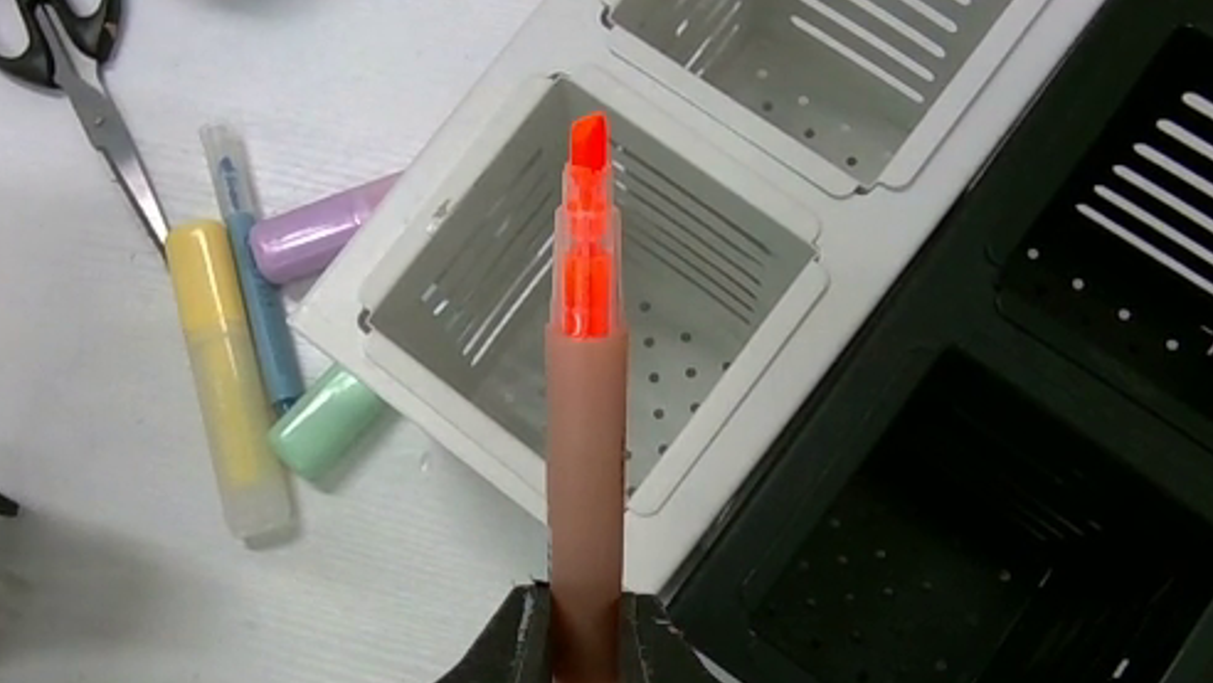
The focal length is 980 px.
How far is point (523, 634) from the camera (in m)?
0.122
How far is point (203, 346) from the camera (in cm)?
34.8
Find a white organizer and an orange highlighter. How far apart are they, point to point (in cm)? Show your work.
White organizer: pixel (807, 62), depth ≈ 32.3 cm
Orange highlighter: pixel (588, 339), depth ≈ 12.3 cm
Gap across the image ≈ 14.2 cm
Depth gap = 32.3 − 12.3 = 20.0 cm
Distance = √(gap across the image² + depth gap²) = √(14.2² + 20.0²) = 24.5 cm
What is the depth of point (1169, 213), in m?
0.271
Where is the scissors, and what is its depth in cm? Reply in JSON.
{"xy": [45, 67], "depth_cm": 38.1}
